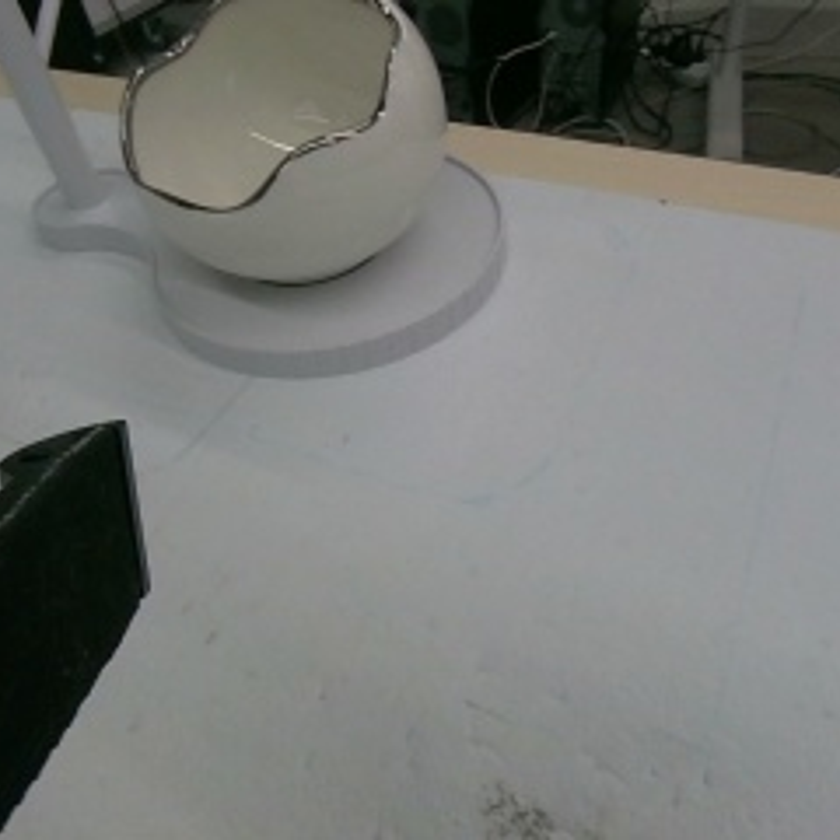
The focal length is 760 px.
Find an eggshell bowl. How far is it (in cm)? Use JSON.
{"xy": [281, 117], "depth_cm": 36.0}
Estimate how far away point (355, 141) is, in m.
0.266
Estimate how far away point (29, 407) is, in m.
0.321
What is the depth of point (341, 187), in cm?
27.4
